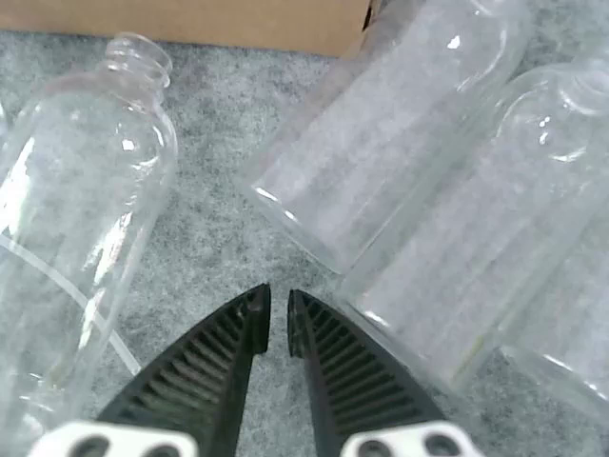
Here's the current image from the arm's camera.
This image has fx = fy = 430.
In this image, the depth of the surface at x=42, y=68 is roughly 155 mm.
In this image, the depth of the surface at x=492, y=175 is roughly 144 mm.
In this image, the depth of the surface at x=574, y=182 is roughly 144 mm.
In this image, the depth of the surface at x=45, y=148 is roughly 145 mm.
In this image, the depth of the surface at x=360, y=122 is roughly 152 mm.
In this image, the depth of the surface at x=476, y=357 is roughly 137 mm.
